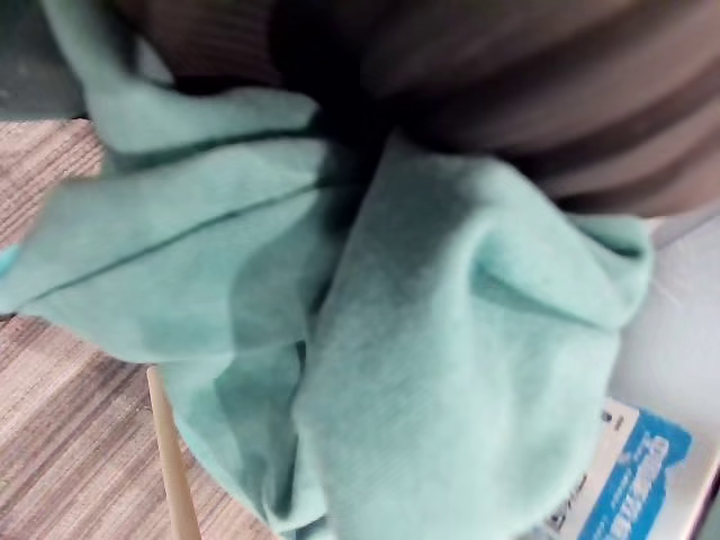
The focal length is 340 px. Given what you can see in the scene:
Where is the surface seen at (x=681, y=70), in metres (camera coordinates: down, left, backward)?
(-0.028, -0.041, -0.044)

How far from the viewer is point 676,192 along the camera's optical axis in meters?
0.06

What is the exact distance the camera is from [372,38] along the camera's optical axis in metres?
0.05

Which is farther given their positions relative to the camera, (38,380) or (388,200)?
(38,380)

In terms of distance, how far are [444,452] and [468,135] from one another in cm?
5.5

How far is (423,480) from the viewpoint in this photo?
6.1 cm

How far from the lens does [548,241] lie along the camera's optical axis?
0.06 metres

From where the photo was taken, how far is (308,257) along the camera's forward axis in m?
0.07

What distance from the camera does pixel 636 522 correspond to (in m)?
0.10

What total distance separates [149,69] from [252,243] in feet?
0.11

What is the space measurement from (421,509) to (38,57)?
12.6 cm

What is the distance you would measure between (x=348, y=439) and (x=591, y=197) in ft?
0.21

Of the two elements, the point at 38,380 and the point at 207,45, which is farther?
the point at 38,380

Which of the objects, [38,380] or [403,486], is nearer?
[403,486]

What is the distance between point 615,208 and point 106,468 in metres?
0.81

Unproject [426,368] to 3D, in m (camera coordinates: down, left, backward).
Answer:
(0.015, -0.010, -0.059)

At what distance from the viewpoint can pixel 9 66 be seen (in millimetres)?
79

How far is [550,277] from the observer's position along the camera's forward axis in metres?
0.06

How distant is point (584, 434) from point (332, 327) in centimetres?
6.1

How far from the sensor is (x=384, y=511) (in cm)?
6.2

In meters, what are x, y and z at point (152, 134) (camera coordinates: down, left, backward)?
(-0.026, 0.039, -0.061)
